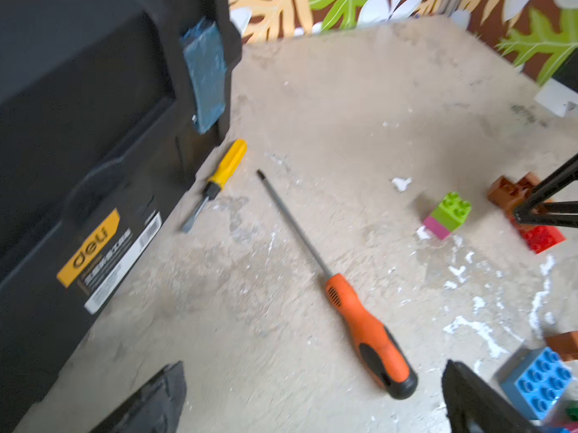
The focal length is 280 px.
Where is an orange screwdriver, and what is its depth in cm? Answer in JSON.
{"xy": [376, 348], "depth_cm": 22.9}
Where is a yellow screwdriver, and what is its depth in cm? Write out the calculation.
Pixel: (233, 156)
Edge pixels: (183, 232), (244, 141)
Span in pixels = √((244 - 183)² + (232 - 141)²) = 110 px
Actual span ≈ 12.4 cm
Depth = focal length · actual span / span in pixels = 280 · 12.4 / 110 = 31.6 cm
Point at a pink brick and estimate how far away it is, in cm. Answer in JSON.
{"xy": [437, 229], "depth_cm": 33.8}
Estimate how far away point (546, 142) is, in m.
0.53
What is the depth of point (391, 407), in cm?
23.8
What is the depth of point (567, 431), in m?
0.23
